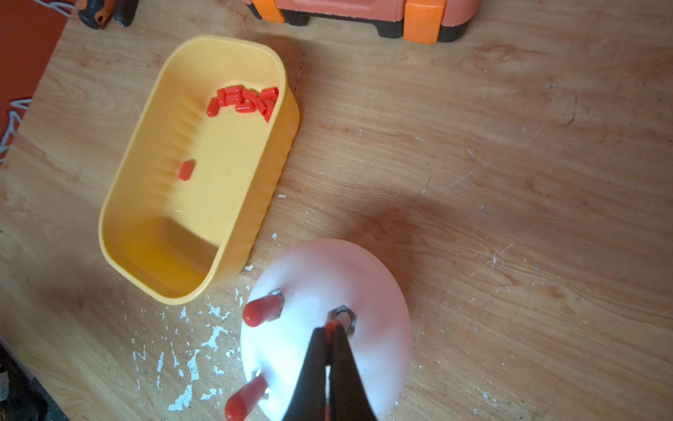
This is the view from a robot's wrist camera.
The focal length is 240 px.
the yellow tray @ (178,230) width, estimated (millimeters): 168
